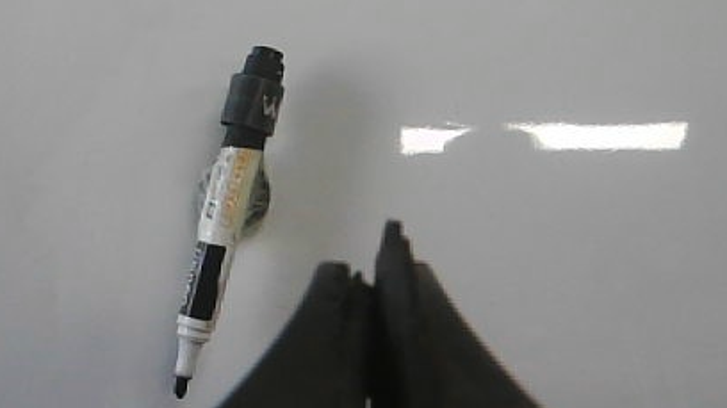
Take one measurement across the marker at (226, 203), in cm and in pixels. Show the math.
Actual span ≈ 14.4 cm
Edge pixels: (178, 398), (266, 47)
Apparent span = √((266 − 178)² + (398 − 47)²) = 362 px
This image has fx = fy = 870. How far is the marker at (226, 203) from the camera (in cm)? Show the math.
Distance from the camera = focal length × actual span ÷ apparent span = 870 × 14.4 ÷ 362 = 34.6 cm
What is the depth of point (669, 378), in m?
0.363
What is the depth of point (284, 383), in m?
0.088
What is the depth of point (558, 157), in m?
0.372
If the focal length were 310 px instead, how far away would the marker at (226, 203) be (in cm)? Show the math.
Distance from the camera = focal length × actual span ÷ apparent span = 310 × 14.4 ÷ 362 = 12.3 cm
